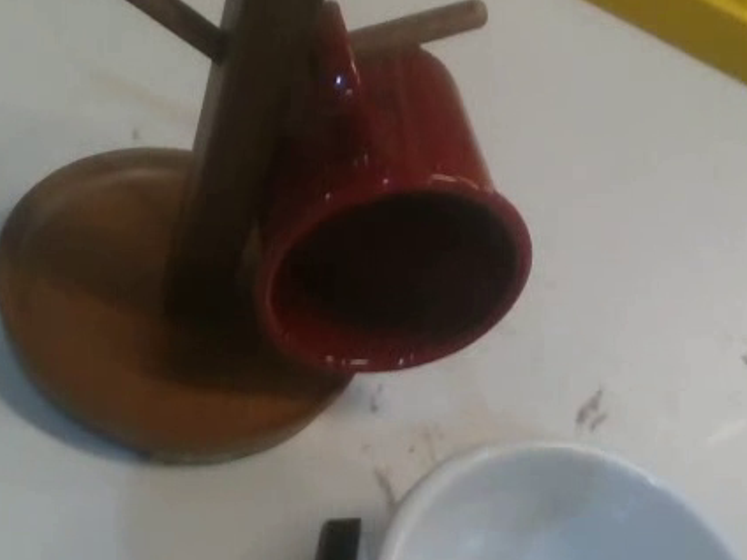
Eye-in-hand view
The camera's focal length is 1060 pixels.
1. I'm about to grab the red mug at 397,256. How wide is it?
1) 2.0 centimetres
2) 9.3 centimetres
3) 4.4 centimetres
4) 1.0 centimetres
2)
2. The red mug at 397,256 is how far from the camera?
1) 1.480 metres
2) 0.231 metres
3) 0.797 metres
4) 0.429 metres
4)
